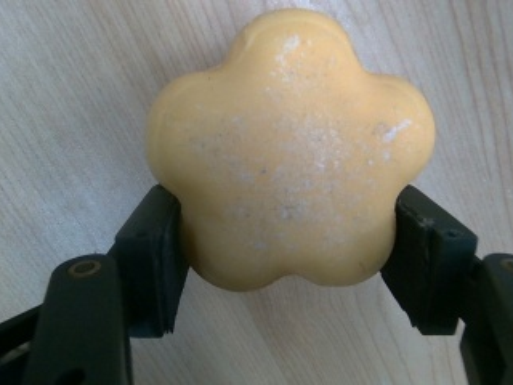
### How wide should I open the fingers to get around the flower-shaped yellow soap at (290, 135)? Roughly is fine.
60 millimeters

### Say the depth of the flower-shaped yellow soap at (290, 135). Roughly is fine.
68 millimeters

